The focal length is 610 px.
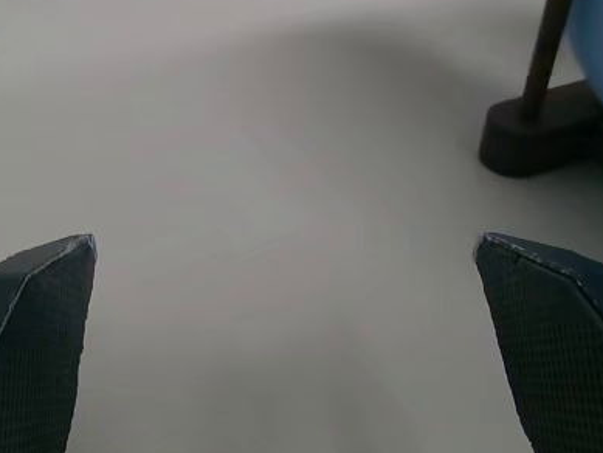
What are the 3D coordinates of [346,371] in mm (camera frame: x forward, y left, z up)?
(142, -10, -33)

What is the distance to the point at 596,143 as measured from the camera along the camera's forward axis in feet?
0.70

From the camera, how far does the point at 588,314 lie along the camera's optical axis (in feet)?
0.25

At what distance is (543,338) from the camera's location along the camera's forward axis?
86 mm

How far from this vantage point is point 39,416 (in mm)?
72

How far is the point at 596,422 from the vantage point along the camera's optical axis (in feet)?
0.25

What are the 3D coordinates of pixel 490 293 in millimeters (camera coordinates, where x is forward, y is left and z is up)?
(104, -30, -11)

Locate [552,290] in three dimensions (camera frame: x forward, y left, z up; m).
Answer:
(0.084, -0.032, -0.008)

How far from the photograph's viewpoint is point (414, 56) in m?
0.27

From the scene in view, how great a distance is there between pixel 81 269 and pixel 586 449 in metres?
0.07

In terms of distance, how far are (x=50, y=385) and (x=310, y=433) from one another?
0.07 metres

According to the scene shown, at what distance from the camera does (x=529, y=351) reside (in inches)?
3.56

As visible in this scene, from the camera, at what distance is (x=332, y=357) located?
0.14 meters

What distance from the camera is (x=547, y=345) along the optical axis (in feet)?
0.28
